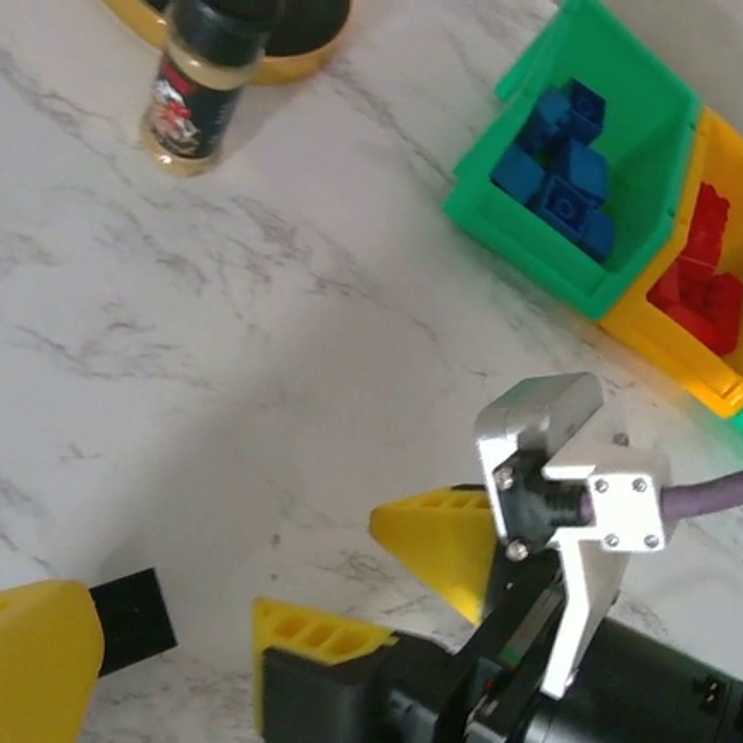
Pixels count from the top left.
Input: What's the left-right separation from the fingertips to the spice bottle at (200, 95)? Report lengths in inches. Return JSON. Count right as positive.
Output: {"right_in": -4.1}
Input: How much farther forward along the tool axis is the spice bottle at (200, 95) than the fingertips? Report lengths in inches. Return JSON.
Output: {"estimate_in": 9.9}
